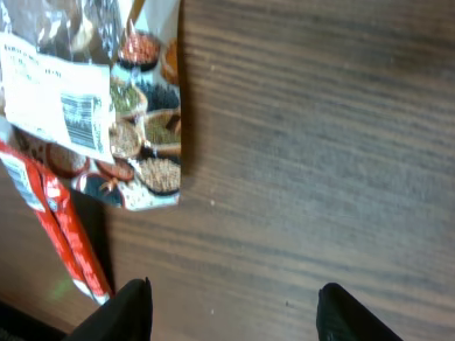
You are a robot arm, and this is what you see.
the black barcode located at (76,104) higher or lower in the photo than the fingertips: higher
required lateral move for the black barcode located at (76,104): left
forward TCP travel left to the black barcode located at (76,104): 0.057 m
